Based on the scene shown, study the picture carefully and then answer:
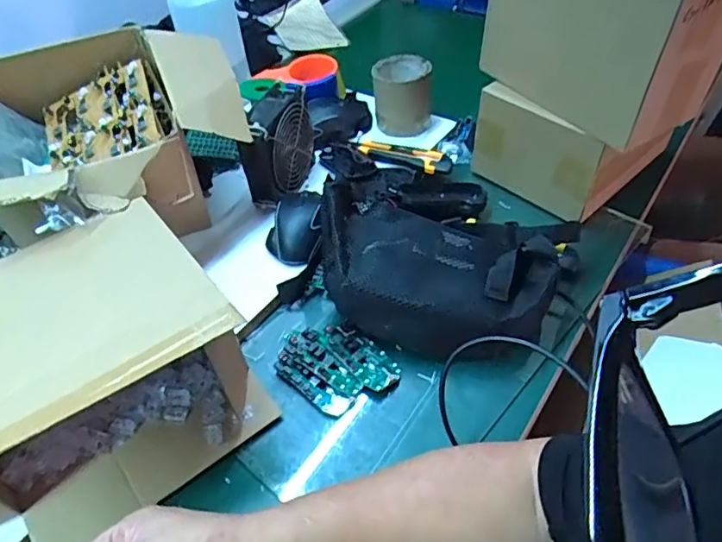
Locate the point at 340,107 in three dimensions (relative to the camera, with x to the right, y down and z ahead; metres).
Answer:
(-0.031, -0.246, 0.842)

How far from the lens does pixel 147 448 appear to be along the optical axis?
1.669ft

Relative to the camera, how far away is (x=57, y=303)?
1.610ft

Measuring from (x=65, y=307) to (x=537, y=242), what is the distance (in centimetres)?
45.4

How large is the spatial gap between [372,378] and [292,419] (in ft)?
0.279

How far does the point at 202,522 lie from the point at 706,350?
0.524 metres

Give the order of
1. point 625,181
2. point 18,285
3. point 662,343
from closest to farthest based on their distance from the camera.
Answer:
point 18,285 → point 662,343 → point 625,181

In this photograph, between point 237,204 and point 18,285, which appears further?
point 237,204

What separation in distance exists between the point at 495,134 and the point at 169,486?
0.540 m

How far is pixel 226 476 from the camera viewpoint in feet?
1.643

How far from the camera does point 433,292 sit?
0.554 m

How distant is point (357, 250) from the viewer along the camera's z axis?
0.570 metres

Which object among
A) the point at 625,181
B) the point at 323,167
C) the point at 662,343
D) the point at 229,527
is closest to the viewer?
the point at 229,527

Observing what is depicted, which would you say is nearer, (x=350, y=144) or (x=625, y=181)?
(x=625, y=181)

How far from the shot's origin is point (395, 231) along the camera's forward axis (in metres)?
0.605

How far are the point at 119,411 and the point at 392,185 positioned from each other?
0.420 metres

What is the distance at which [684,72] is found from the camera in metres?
0.507

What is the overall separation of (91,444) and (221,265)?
239 mm

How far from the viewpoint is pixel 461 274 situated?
579 millimetres

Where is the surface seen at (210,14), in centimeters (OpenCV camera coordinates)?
(-22.6, -38.6, 84.2)

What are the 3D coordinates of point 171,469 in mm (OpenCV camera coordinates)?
(-169, 177, 498)

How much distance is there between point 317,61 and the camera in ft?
2.796

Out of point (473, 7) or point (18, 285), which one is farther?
point (473, 7)
